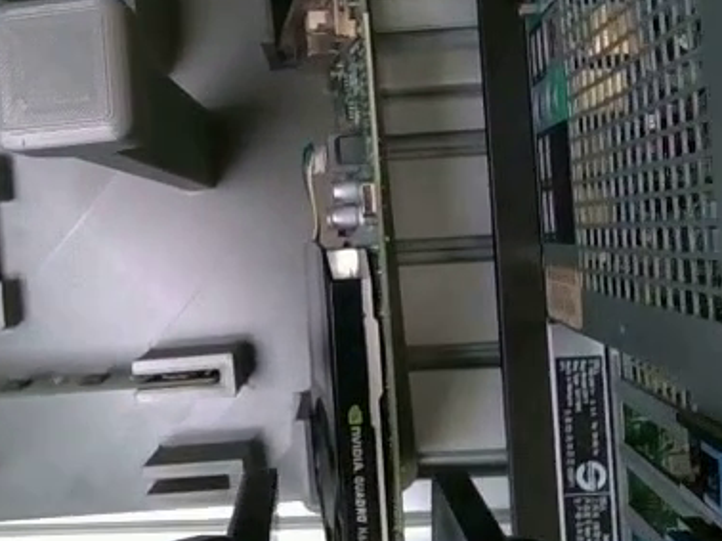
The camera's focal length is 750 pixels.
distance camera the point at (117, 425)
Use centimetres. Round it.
Close to 28 centimetres.

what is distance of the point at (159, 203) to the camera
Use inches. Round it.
About 11 inches from the camera.

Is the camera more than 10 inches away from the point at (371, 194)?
no

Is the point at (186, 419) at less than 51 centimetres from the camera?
yes

